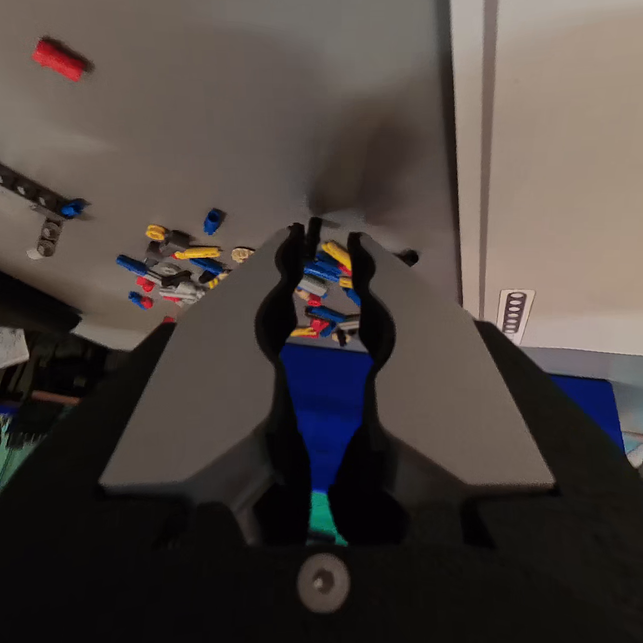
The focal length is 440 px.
[INFO] farthest of the spot at column 616, row 262 and the spot at column 315, row 19: the spot at column 616, row 262
[INFO] far object the spot at column 146, row 261 vs the spot at column 271, row 463: the spot at column 146, row 261
[INFO] camera depth of the spot at column 477, row 27: 7.4 centimetres
